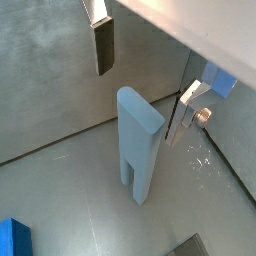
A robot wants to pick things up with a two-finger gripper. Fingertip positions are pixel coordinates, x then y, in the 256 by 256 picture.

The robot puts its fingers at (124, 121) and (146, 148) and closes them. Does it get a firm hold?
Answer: No

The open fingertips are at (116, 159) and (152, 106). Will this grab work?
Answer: Yes

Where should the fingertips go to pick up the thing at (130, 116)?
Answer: [[111, 106], [168, 163]]

